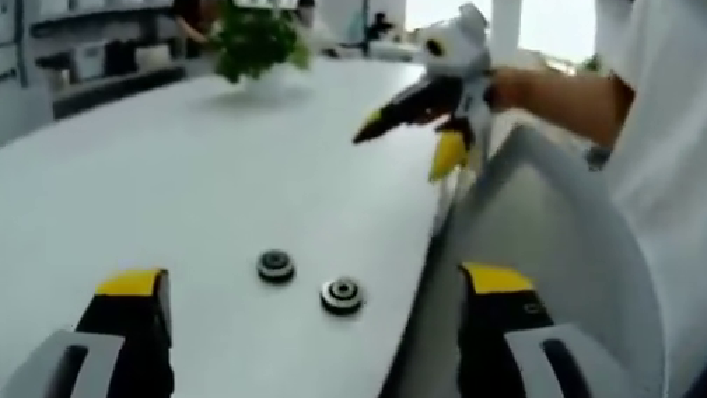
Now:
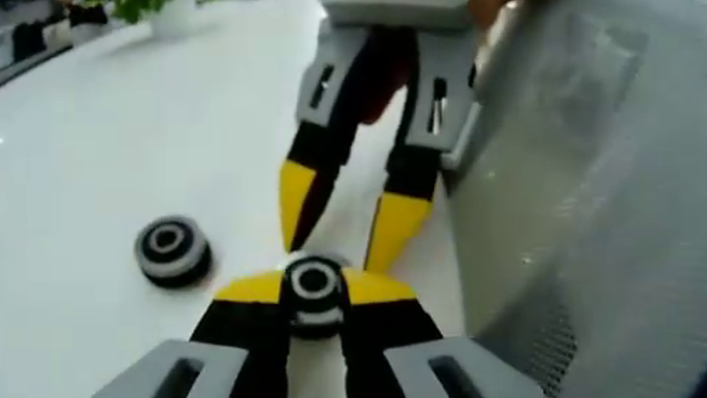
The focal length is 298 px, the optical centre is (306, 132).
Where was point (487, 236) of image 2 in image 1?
[442, 289]
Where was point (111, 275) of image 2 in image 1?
[237, 273]
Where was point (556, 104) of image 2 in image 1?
[499, 221]
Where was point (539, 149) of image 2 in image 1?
[482, 246]
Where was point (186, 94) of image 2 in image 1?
[281, 166]
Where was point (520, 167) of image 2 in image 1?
[470, 254]
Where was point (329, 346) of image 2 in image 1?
[340, 318]
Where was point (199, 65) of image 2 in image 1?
[289, 139]
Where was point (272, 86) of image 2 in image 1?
[341, 171]
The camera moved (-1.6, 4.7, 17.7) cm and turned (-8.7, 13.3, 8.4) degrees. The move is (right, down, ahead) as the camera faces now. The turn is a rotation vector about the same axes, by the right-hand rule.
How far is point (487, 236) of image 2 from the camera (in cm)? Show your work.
Same point in image 1: (442, 289)
Lens distortion: too large to triangulate
Estimated depth: about 16.7 cm
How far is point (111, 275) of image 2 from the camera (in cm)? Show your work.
Same point in image 1: (237, 273)
Lens distortion: too large to triangulate
Estimated depth: about 13.5 cm
